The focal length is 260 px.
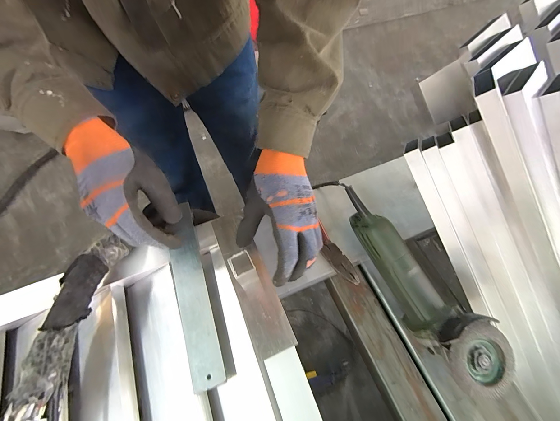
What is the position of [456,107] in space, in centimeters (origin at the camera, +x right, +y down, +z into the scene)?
(27.9, -16.3, 40.5)

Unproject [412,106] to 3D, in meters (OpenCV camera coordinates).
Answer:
(0.761, -0.597, 1.467)

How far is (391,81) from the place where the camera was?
1.620 meters

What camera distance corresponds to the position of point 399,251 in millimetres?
377

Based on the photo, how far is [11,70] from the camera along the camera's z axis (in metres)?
0.246

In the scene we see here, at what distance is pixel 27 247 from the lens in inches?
44.95

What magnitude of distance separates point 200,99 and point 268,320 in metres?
0.494

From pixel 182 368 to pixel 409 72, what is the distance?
6.348ft

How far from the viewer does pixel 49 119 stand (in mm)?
259

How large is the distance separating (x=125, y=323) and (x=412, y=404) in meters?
0.431

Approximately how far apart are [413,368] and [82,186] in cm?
51.4

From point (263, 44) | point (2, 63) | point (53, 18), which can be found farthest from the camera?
point (53, 18)

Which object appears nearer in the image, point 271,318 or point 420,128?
point 271,318

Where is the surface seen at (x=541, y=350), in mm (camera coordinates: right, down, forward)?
(420, 224, 410)

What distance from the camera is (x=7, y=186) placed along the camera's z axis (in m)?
1.294

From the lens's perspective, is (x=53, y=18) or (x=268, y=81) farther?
(x=53, y=18)

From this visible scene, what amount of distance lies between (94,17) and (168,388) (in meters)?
0.492

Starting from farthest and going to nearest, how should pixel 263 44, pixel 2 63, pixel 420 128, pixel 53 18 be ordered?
pixel 420 128 → pixel 53 18 → pixel 263 44 → pixel 2 63

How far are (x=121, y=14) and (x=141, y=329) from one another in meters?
0.429

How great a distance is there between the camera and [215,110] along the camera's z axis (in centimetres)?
59.2

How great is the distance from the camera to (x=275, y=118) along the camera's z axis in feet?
0.985

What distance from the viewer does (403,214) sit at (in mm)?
455
